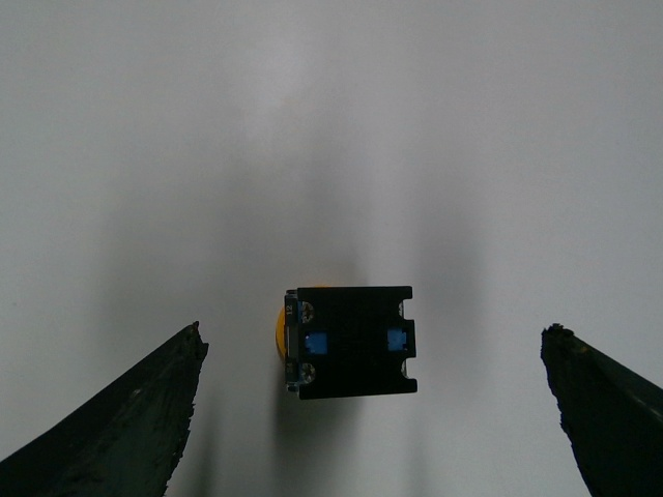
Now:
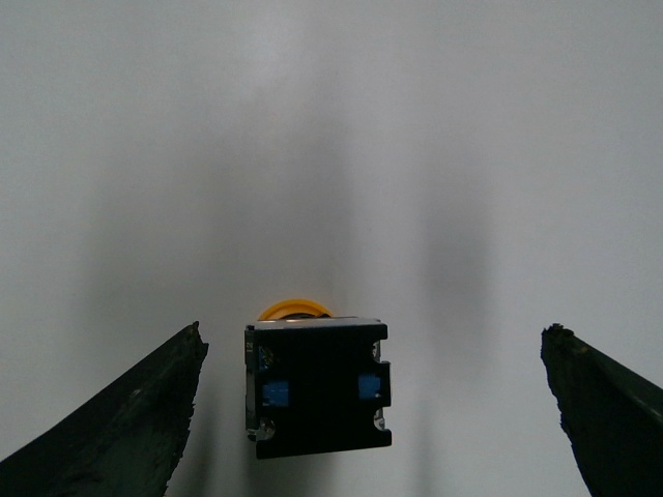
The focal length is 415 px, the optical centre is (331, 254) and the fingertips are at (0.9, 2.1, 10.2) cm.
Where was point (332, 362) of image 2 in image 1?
[365, 318]
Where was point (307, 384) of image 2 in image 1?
[343, 336]
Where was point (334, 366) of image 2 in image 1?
[366, 320]
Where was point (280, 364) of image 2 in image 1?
[319, 318]
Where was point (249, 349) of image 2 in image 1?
[288, 311]
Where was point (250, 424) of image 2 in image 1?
[289, 376]
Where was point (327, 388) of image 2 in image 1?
[361, 340]
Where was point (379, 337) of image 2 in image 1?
[405, 296]
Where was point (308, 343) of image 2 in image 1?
[343, 300]
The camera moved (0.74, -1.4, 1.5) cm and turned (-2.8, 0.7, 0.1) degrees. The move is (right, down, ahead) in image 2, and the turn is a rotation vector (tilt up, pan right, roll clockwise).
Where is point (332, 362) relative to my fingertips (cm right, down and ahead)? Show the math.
In image 1: (365, 318)
Lens distortion: small
With the camera's turn undone = (365, 318) rotated by (2.8, -0.7, -0.1) degrees = (360, 297)
Disparity in y = 297 − 362 = -65 px
Pixels from centre = 297 − 254 = 43 px
Depth = (focal length × move down − pixels from centre × move ahead) ÷ disparity = (415 × (-1.4) − 43 × 1.5) ÷ (-65) = (-581 − 64.5) ÷ (-65) = -645.5 ÷ (-65) = 9.9 cm
Right of the camera = (x − centre x) × depth ÷ focal length = (332 − 331) × 9.9 ÷ 415 = 0.0 cm
Down from the camera = (y − centre y) × depth ÷ focal length = (362 − 254) × 9.9 ÷ 415 = 2.6 cm
From the fingertips = (right, down, depth) − fingertips = (0.0, 2.6, 9.9) − (0.9, 2.1, 10.2) = (-0.9, 0.5, -0.3) cm
If I closed now, would that point be between the fingertips? yes
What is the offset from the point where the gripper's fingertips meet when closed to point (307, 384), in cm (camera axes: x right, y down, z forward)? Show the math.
In image 1: (343, 336)
Lens distortion: small
With the camera's turn undone = (343, 336) rotated by (2.8, -0.7, -0.1) degrees = (338, 315)
Disparity in y = 315 − 384 = -69 px
Pixels from centre = 315 − 254 = 61 px
Depth = (focal length × move down − pixels from centre × move ahead) ÷ disparity = (415 × (-1.4) − 61 × 1.5) ÷ (-69) = (-581 − 91.5) ÷ (-69) = -672.5 ÷ (-69) = 9.7 cm
Right of the camera = (x − centre x) × depth ÷ focal length = (307 − 331) × 9.7 ÷ 415 = -0.6 cm
Down from the camera = (y − centre y) × depth ÷ focal length = (384 − 254) × 9.7 ÷ 415 = 3.0 cm
From the fingertips = (right, down, depth) − fingertips = (-0.6, 3.0, 9.7) − (0.9, 2.1, 10.2) = (-1.5, 0.9, -0.5) cm
If I closed now, would that point be between the fingertips? yes
